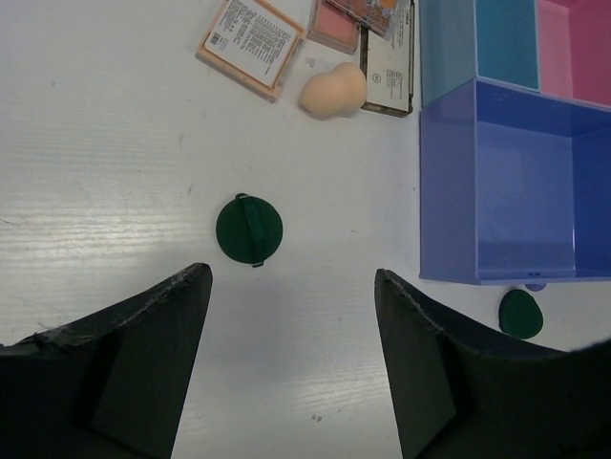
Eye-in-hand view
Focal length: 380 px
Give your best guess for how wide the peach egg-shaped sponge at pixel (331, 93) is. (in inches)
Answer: Approximately 1.4 inches.
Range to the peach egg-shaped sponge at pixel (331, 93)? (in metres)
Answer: Approximately 0.299 metres.
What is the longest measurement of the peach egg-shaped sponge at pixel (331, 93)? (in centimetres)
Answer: Approximately 5.5 centimetres.
